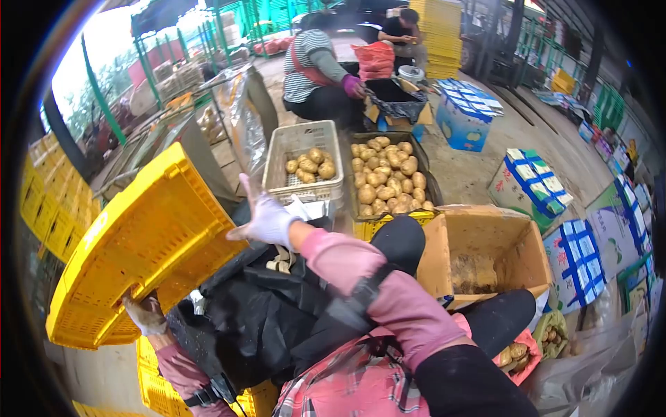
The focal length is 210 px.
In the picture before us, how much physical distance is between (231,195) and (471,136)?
154.5cm

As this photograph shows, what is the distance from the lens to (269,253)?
69.6 centimetres

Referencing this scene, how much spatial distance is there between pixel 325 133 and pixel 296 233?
101.0 centimetres

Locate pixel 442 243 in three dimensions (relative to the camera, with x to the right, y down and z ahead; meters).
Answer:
(0.308, 0.057, 0.606)

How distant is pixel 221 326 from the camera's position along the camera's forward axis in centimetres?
52.4

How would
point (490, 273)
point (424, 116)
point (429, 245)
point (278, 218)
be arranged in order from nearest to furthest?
point (278, 218), point (429, 245), point (490, 273), point (424, 116)

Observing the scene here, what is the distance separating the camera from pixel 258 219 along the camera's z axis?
342 millimetres

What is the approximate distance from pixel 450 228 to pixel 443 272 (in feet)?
0.813

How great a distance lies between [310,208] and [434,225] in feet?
1.631

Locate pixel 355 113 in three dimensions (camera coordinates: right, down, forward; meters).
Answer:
(0.082, -0.714, 1.244)

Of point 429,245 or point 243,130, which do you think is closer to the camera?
point 429,245

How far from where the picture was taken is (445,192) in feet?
3.801

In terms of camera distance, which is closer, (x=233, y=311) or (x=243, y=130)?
(x=233, y=311)

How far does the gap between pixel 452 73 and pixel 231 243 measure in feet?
12.103

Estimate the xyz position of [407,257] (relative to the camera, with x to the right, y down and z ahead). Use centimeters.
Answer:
(13.7, 6.9, 43.6)

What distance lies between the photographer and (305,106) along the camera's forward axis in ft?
3.875

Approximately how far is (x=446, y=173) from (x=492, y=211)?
0.665 meters

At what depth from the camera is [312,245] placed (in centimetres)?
32.5

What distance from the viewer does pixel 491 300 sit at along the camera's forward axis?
0.433 meters

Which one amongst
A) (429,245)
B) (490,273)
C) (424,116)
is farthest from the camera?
(424,116)

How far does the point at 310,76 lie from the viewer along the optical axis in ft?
3.530

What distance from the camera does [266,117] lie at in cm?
110.7
